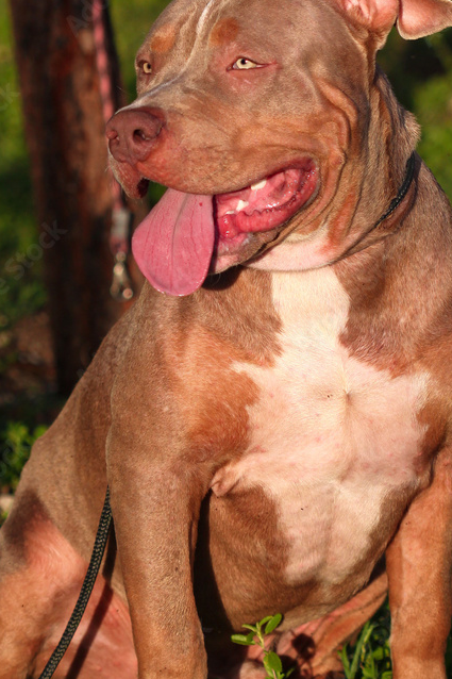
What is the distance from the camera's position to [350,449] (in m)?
3.11

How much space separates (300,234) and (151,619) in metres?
1.07

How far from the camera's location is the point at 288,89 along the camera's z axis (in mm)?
2893

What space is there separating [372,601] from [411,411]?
92 cm

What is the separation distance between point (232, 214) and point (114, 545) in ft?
3.80

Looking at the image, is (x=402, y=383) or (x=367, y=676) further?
(x=367, y=676)

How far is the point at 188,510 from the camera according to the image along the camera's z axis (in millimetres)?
3111

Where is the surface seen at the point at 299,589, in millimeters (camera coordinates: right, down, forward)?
(211, 718, 3418)

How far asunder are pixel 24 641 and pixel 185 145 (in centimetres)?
173

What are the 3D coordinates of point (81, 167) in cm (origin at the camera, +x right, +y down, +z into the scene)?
(-67, -80, 550)

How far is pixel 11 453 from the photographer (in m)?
5.25

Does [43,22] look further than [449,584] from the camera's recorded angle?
Yes

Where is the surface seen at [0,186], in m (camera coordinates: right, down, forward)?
(-1.64, -1.11, 8.62)

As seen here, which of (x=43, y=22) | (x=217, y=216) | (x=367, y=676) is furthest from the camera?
(x=43, y=22)

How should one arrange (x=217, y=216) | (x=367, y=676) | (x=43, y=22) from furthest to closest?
(x=43, y=22) → (x=367, y=676) → (x=217, y=216)

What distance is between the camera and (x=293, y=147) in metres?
2.89

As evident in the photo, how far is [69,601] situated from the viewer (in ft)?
12.2

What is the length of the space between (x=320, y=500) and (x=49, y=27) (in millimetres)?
2989

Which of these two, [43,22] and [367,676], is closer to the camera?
[367,676]

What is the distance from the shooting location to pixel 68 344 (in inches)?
230

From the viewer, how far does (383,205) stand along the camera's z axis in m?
3.07

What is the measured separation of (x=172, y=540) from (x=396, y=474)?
0.63 metres

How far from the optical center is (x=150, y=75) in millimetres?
3172
